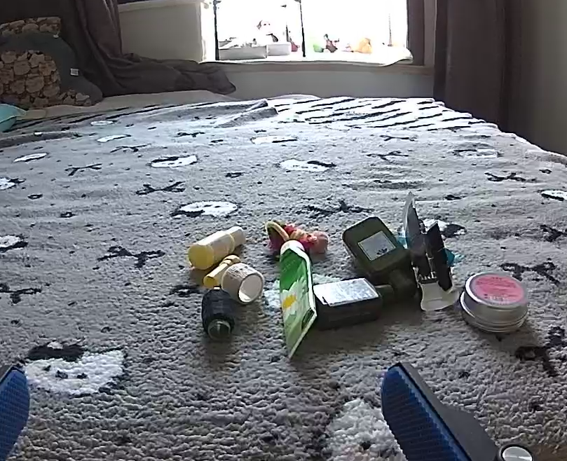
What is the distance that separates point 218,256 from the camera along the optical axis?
47.5cm

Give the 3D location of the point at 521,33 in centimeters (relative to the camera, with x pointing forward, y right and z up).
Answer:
(167.4, 117.1, 91.8)

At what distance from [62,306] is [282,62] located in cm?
164.7

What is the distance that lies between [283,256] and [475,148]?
63.3cm

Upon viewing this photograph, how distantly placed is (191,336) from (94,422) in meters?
0.118

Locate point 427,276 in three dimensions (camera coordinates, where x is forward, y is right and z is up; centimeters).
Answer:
(40.3, 14.1, -4.3)

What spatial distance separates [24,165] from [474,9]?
1839 mm

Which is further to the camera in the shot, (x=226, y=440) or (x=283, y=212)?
(x=283, y=212)

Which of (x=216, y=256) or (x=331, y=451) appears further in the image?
(x=216, y=256)

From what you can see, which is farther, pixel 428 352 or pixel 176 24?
pixel 176 24

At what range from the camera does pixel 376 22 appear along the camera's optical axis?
227.6 cm

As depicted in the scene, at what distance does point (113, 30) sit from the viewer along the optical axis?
1597 mm

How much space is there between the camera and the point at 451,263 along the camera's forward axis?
43.8 centimetres

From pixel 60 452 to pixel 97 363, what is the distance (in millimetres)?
92

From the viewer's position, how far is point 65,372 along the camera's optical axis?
1.018ft

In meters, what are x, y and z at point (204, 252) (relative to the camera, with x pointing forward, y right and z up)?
(0.465, -0.086, -0.024)

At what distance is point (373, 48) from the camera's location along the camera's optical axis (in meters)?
2.358

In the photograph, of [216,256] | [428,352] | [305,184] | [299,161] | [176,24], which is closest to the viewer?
[428,352]

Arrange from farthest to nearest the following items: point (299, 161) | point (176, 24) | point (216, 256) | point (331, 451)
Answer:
1. point (176, 24)
2. point (299, 161)
3. point (216, 256)
4. point (331, 451)

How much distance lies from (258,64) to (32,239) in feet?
4.859

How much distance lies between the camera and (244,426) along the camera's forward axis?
27.7 cm

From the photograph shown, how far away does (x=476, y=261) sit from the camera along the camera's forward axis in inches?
18.80

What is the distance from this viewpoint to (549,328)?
359 mm
